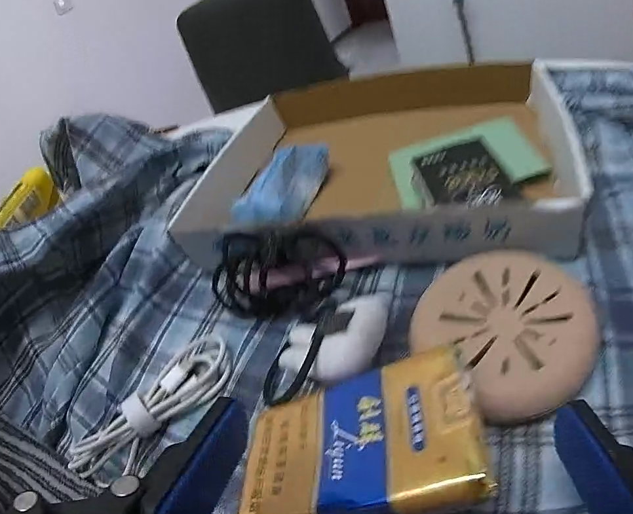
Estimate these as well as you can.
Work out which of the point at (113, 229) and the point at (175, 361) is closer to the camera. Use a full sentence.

In the comparison between the point at (113, 229) and the point at (175, 361), the closer to the camera is the point at (175, 361).

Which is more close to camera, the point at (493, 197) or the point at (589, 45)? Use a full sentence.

The point at (493, 197) and the point at (589, 45) differ in depth, and the closer of them is the point at (493, 197).

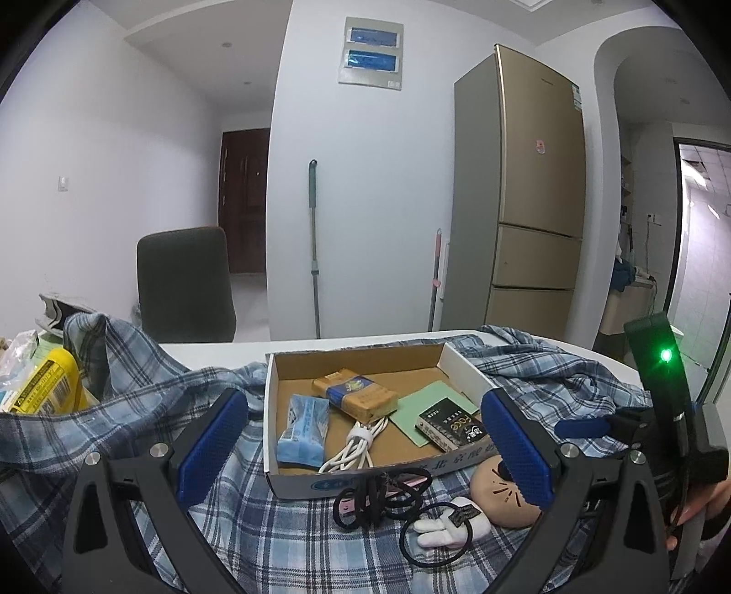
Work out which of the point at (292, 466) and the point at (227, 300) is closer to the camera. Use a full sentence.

In the comparison between the point at (292, 466) and the point at (227, 300), the closer to the camera is the point at (292, 466).

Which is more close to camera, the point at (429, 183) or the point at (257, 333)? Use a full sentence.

The point at (429, 183) and the point at (257, 333) differ in depth, and the closer of them is the point at (429, 183).

